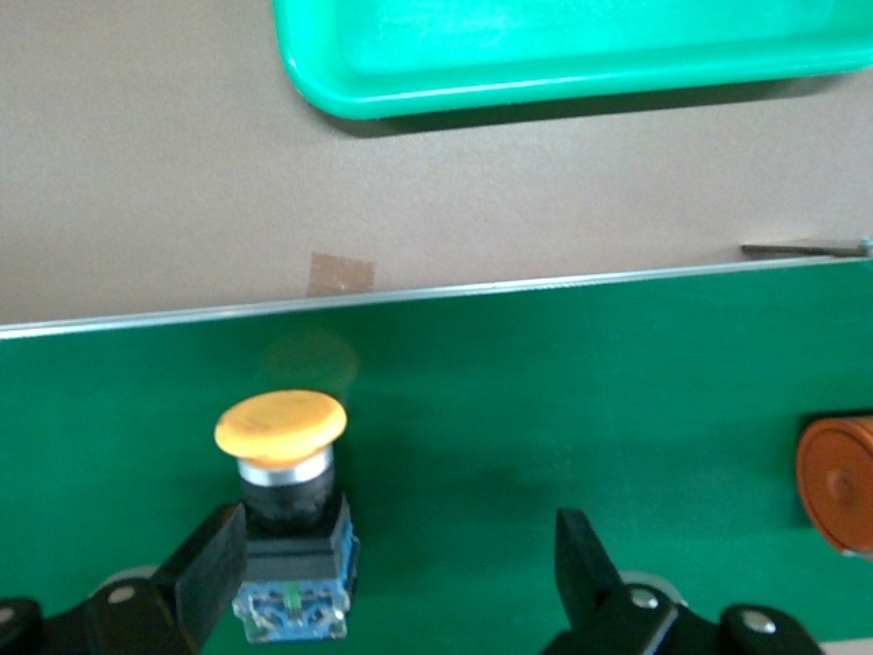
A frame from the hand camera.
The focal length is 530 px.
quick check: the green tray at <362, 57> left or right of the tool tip Left, as far as I can tell.
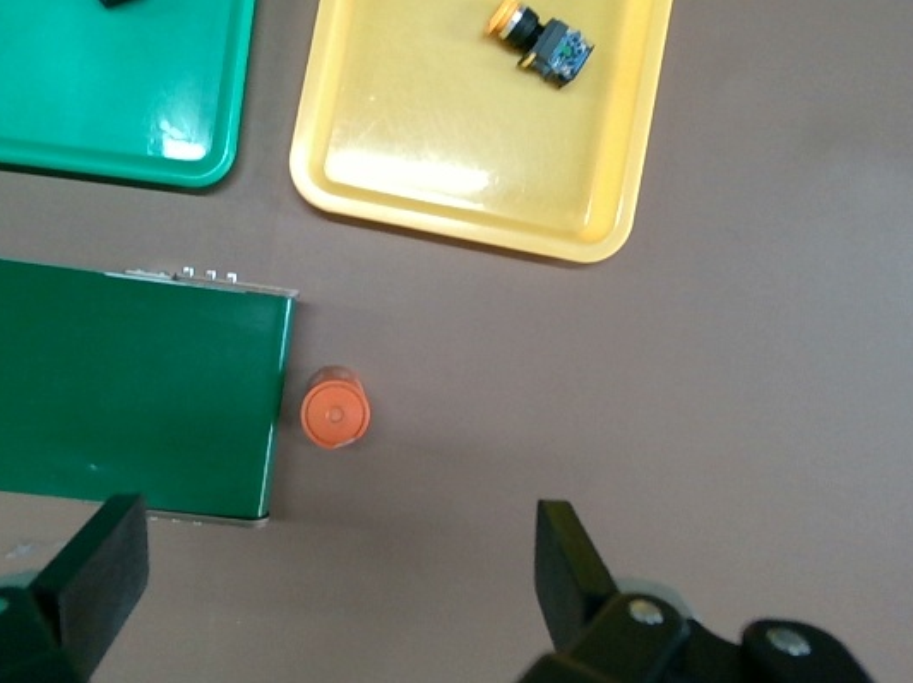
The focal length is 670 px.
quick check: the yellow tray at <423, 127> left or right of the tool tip Right, as far as I can tell.
